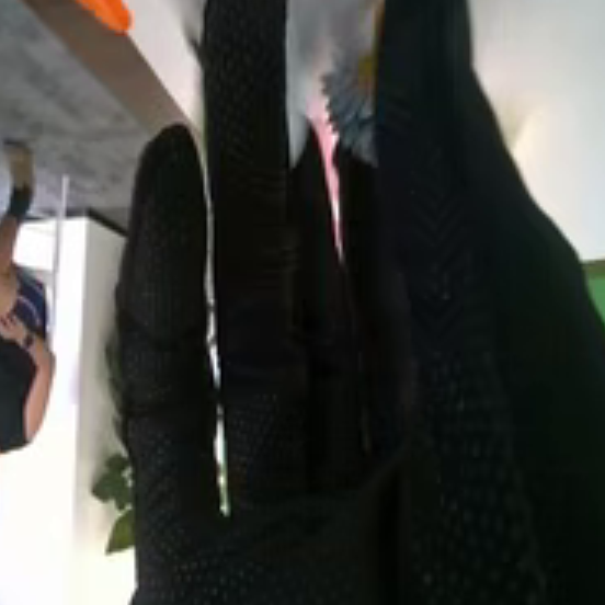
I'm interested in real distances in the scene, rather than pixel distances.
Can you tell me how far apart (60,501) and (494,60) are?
3057 mm

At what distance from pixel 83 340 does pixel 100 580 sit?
96.9 cm

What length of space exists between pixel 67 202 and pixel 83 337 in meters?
0.54

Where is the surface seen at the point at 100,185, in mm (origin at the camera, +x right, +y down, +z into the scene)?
(-1296, -422, 2391)

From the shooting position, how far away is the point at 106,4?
0.420 ft

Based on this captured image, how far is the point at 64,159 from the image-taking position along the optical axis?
2160 millimetres

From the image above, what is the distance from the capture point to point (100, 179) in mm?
2346

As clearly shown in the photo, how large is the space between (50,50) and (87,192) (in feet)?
3.34

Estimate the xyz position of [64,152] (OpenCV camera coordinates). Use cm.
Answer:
(-134.6, -47.6, 210.4)

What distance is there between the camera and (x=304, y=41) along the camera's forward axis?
13.8 centimetres

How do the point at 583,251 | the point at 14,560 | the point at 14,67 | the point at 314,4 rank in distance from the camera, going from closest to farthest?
the point at 314,4
the point at 583,251
the point at 14,67
the point at 14,560

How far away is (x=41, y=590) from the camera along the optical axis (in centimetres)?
250.2

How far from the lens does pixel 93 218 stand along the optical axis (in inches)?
107.34

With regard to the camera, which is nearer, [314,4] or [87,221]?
[314,4]

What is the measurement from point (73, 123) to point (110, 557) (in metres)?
1.78

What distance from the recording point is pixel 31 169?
7.208ft

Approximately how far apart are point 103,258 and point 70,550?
3.799 feet

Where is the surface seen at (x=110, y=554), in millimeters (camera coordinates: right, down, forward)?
(-1396, 1028, 2715)

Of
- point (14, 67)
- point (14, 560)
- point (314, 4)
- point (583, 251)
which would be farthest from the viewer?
point (14, 560)

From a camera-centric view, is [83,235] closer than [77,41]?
No

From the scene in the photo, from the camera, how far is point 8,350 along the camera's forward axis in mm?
2165

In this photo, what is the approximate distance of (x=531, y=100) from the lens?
0.17m

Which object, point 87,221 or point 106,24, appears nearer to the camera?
point 106,24
